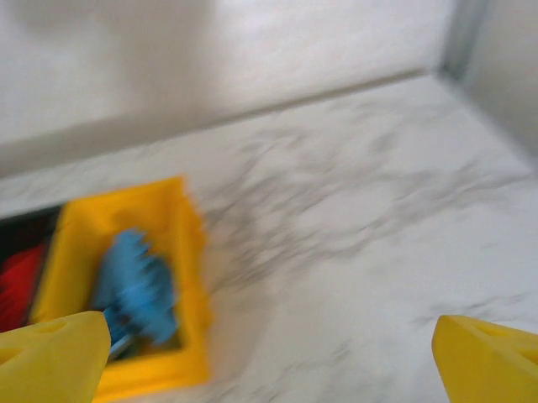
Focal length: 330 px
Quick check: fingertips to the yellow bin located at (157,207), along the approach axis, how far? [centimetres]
Roughly 24.0 centimetres ahead of the tips.
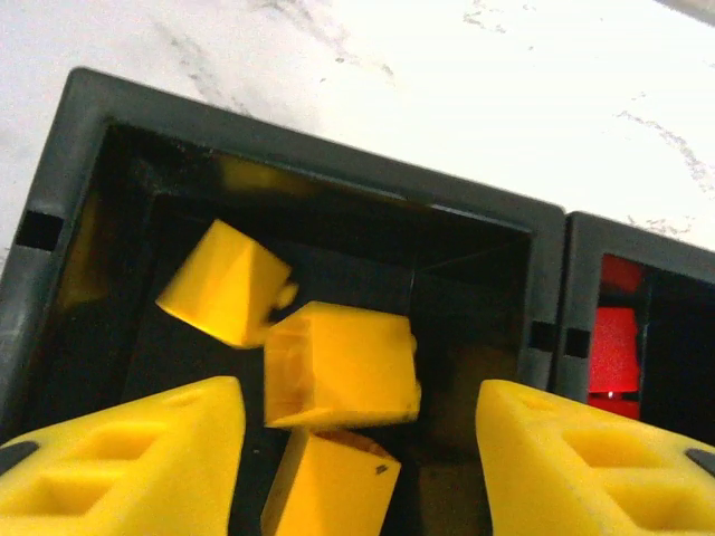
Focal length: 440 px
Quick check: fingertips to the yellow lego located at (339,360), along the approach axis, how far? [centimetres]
Roughly 3.5 centimetres ahead of the tips.
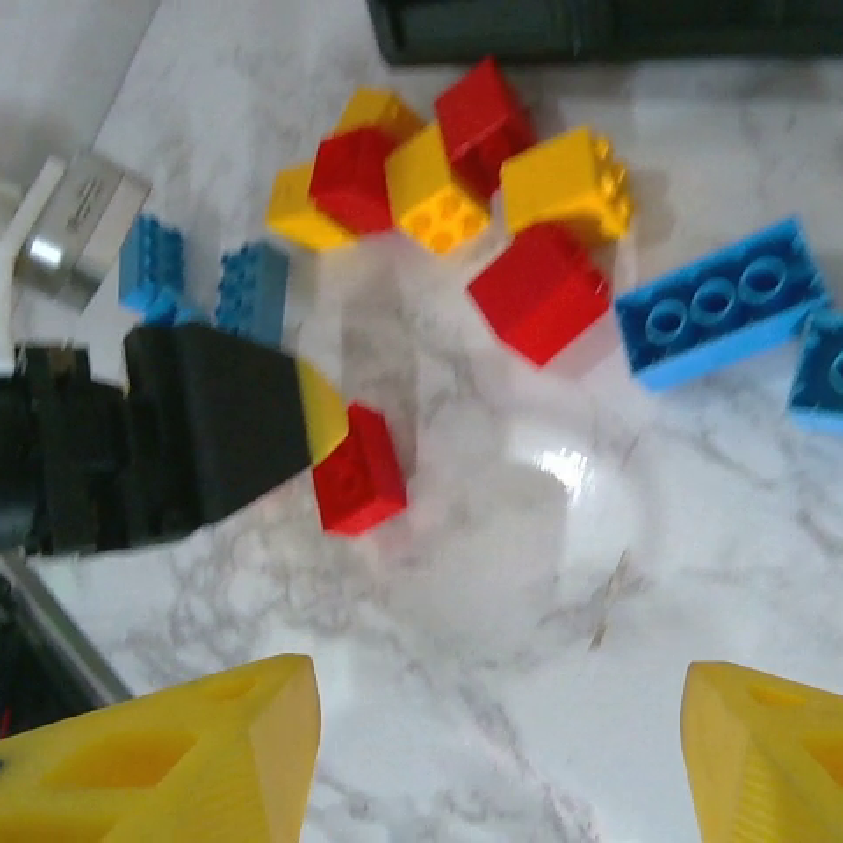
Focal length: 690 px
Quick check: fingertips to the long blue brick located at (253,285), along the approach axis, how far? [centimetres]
Roughly 29.1 centimetres ahead of the tips.
